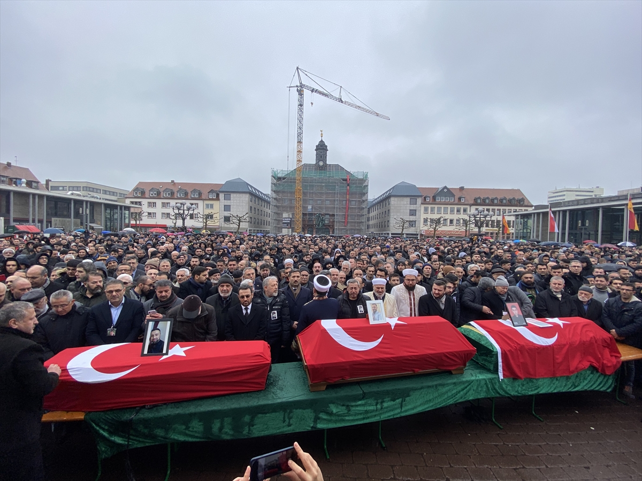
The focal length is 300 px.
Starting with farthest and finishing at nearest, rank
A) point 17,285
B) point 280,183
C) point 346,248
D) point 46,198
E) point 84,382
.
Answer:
point 280,183 > point 46,198 > point 346,248 > point 17,285 > point 84,382

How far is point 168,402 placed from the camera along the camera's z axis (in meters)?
3.21

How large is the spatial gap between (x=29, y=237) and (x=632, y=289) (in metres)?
24.2

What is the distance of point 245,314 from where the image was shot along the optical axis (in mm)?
4535

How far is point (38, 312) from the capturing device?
412 cm

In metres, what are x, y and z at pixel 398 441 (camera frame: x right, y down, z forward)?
(0.98, 2.56, 3.81)

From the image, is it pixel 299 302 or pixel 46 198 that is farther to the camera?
pixel 46 198

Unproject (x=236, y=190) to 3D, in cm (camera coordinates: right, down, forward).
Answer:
(-1863, -1099, 6575)

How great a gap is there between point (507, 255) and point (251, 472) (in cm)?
1288

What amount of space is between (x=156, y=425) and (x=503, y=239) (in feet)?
236

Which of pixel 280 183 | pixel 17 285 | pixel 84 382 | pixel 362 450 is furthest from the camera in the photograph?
pixel 280 183

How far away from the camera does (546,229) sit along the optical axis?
44625 mm

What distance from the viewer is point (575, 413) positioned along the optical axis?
4410 millimetres

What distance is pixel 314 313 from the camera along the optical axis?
4.51 m

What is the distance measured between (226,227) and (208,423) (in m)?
64.2

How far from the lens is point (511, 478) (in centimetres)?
322

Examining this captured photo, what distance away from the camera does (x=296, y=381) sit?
3746mm

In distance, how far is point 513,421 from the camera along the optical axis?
13.9ft

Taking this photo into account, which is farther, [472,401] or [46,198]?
[46,198]

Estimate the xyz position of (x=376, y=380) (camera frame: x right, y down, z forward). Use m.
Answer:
(0.71, 1.79, 3.82)

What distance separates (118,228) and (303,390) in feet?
201

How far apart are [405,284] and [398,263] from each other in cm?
428

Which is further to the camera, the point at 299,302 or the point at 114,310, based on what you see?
the point at 299,302
